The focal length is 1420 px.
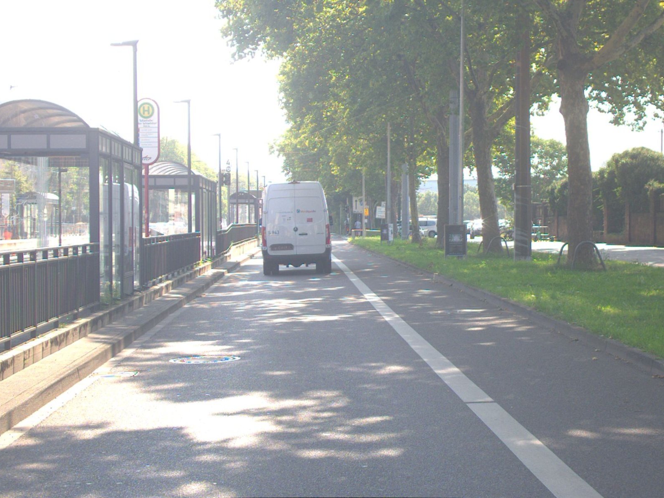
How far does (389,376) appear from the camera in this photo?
13.9 m

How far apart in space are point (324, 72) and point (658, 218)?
2200 centimetres

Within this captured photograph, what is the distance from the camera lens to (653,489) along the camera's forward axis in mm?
7981

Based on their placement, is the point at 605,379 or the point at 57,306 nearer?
the point at 605,379

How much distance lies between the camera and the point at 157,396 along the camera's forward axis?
1281 cm

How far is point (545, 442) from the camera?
9706 millimetres

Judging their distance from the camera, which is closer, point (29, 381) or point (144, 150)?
point (29, 381)

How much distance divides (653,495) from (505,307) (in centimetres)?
1536

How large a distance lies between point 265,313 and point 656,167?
44165 mm

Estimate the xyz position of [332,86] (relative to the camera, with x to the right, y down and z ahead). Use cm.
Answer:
(3, -553, 4850)

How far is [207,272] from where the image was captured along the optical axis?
1420 inches

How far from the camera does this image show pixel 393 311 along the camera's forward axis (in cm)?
2312

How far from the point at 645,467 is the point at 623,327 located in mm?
8647

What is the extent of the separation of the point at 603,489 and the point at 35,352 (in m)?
7.46

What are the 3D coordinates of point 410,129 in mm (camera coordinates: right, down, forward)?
(4210, -6376, 76216)

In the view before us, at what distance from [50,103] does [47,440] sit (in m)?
10.6

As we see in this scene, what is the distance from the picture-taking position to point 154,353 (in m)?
17.0

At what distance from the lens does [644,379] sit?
516 inches

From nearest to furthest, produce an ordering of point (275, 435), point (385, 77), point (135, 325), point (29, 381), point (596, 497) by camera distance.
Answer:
point (596, 497)
point (275, 435)
point (29, 381)
point (135, 325)
point (385, 77)

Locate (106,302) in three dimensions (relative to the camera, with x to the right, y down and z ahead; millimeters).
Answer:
(-3133, 736, 19772)

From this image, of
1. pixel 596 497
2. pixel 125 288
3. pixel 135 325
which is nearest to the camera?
pixel 596 497

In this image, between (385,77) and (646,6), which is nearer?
(646,6)

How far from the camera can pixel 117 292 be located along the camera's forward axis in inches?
814
